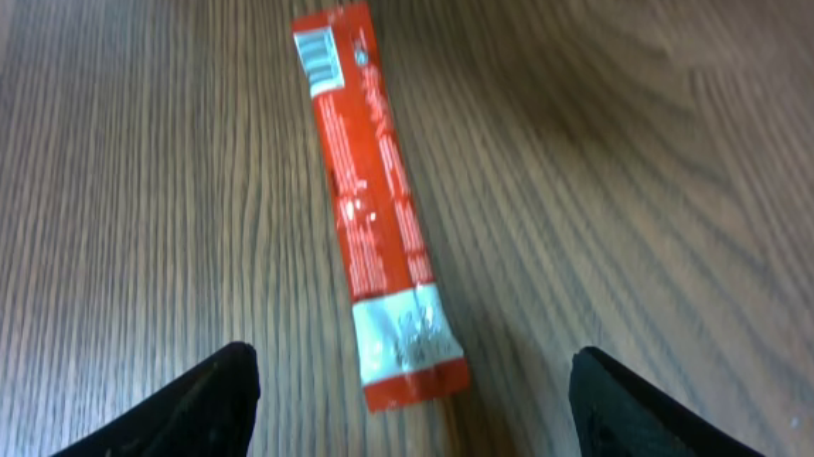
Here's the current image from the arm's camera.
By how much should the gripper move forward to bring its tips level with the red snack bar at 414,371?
3.8 cm
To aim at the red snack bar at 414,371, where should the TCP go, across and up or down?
0.1 cm left and 3.8 cm down
